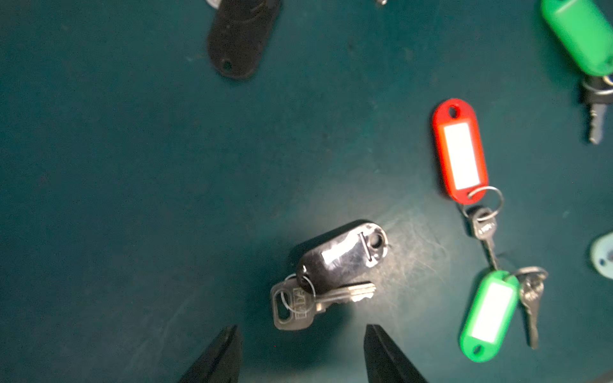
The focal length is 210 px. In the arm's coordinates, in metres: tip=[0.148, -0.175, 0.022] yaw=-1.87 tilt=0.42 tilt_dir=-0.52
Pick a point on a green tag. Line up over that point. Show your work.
Green tag: pixel (496, 297)
Where the gripper would land: (302, 311)
Gap right in the picture ≈ 0.102 m
Gap up in the picture ≈ 0.002 m
Picture right, in the arm's axes = (cos(yaw), sin(yaw)) = (cos(-1.87), sin(-1.87)) = (-0.295, -0.956)
Picture up, in the arm's axes = (-sin(yaw), cos(yaw)) = (0.956, -0.295)
Move = gap right * picture right + gap up * picture up = 0.102 * (-0.295, -0.956) + 0.002 * (0.956, -0.295) = (-0.028, -0.098) m
Goal = tip + move = (0.148, -0.175) + (-0.028, -0.098) = (0.120, -0.273) m
Distance to move = sqrt((-0.028)^2 + (-0.098)^2) = 0.102 m
Lined up already (within 0.02 m)? 0.102 >= 0.02, so no
